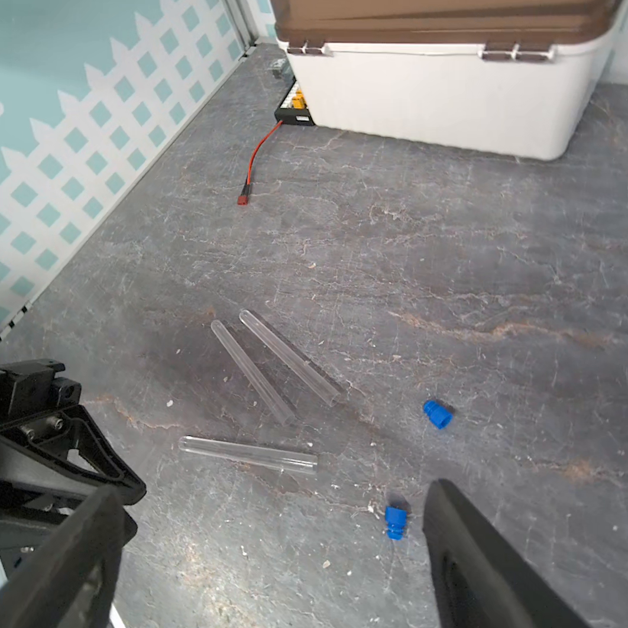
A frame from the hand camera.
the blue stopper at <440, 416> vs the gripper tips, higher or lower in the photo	higher
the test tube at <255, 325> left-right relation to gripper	left
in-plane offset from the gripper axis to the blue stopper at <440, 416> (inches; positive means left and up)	-5.6, -5.8
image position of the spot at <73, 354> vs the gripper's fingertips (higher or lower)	higher
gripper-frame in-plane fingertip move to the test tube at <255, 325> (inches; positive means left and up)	0.7, -5.7
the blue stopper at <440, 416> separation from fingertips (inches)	11.0
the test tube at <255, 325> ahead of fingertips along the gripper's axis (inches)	12.8
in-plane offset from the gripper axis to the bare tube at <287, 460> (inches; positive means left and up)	-0.6, -8.1
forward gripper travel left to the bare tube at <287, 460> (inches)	7.9
